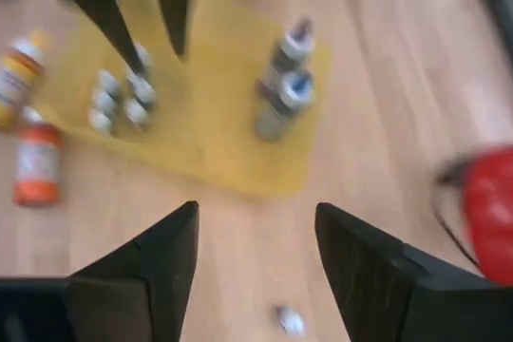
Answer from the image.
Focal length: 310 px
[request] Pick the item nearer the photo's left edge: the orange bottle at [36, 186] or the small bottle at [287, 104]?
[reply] the orange bottle
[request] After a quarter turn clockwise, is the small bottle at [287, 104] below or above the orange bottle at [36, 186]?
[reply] below
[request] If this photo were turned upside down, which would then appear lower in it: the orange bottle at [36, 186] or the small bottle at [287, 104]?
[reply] the small bottle
